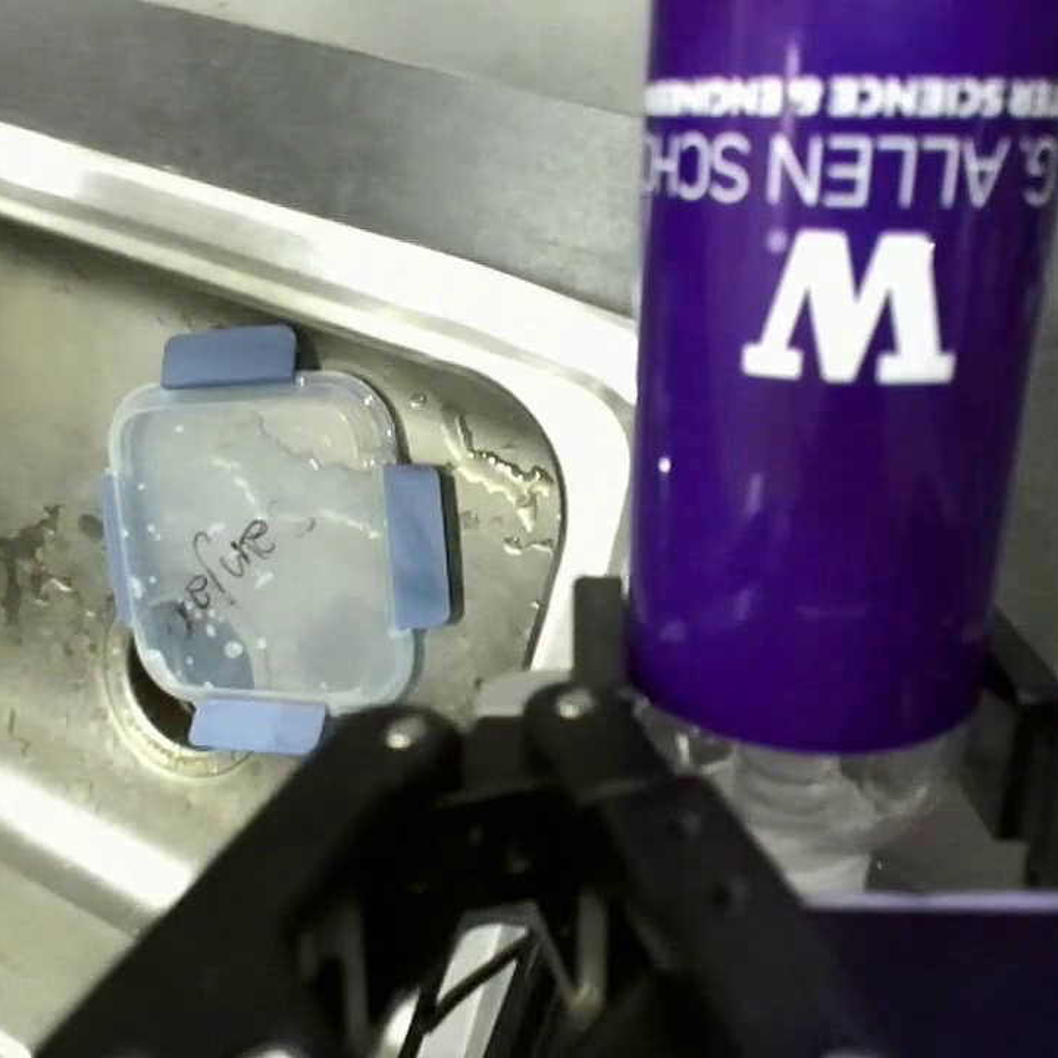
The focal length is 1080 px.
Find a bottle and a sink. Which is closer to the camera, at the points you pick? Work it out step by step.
Bottle: pixel (841, 470), depth ~ 12.1 cm
Sink: pixel (304, 250), depth ~ 37.1 cm
Comparison: 12.1 < 37.1
Closer: bottle
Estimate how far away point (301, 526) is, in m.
0.531
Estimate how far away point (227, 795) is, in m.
0.590
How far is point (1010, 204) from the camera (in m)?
0.114
